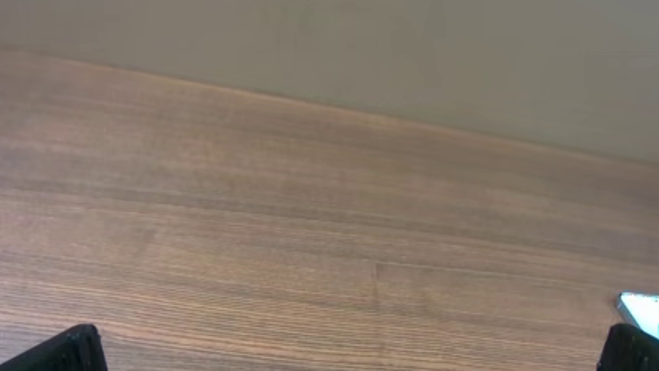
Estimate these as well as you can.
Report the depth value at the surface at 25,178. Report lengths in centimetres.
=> Close to 40.1cm.
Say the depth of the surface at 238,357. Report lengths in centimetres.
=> Approximately 29.8cm.
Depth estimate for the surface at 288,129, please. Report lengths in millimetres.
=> Roughly 551mm from the viewpoint.
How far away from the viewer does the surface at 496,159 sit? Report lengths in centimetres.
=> I'd estimate 58.8cm.
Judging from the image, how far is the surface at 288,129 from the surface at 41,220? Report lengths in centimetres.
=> 25.8cm
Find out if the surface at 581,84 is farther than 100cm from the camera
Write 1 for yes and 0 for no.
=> 0
